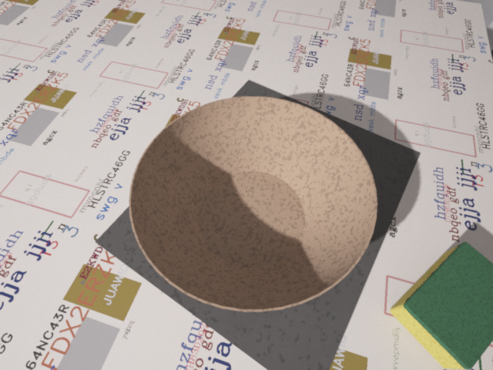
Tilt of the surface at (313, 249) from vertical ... 42°
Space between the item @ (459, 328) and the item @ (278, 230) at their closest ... 7 centimeters
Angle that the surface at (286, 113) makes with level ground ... 65°
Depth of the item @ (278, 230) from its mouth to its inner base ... 7 centimeters
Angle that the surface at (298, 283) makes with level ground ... 54°
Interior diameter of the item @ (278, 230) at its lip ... 23 centimeters
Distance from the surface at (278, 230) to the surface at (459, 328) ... 18 centimeters
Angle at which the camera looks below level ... 59°
